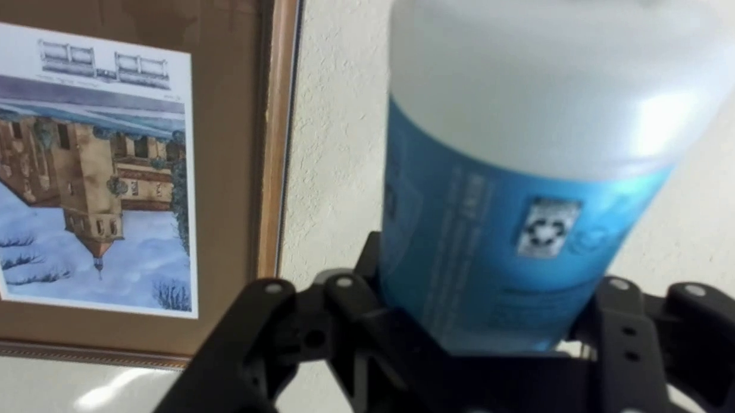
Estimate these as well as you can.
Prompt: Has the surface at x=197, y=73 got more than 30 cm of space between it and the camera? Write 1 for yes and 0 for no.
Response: 1

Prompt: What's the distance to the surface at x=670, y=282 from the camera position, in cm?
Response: Approximately 60.6 cm.

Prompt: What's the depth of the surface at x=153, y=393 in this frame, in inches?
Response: Approximately 27.3 in.

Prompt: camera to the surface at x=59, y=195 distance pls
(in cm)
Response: Approximately 50.5 cm.

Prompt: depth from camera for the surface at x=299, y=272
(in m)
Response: Approximately 0.584 m.

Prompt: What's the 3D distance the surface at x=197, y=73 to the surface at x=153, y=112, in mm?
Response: Approximately 66 mm.

